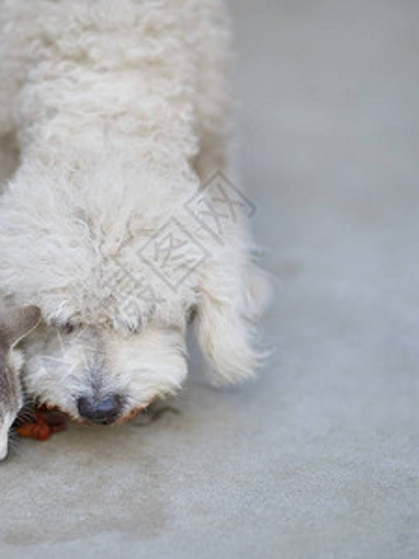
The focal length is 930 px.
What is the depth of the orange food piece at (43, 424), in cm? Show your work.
Edges: (14, 427), (65, 427)
True span ≈ 15.8 cm
Span in the image = 65 − 14 = 51 px
Depth = focal length × true span / span in the image = 930 × 15.8 / 51 = 288.1 cm
